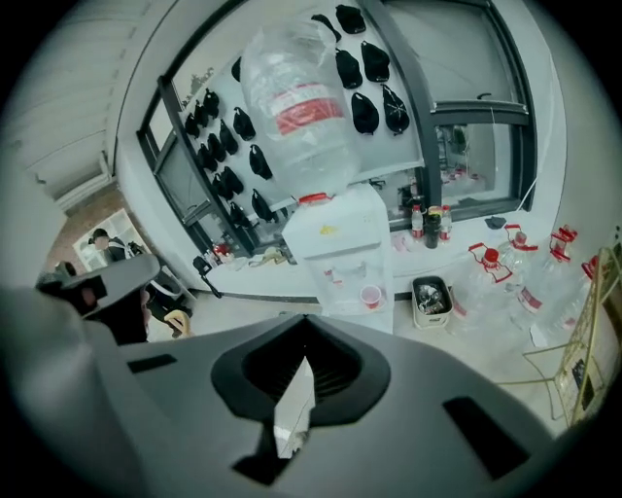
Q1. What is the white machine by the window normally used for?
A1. It is normally used for dispensing drinking water.

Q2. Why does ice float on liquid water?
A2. Ice floats because it is less dense than liquid water.

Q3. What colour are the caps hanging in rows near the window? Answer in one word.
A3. Black

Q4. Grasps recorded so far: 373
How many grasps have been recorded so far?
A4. 373 grasps

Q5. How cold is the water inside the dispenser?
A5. Can't tell from the photo.

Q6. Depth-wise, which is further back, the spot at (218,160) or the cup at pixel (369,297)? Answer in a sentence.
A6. Comparing how far the spot at (218,160) and the cup at pixel (369,297) are from the camera, the farther is the spot at (218,160).

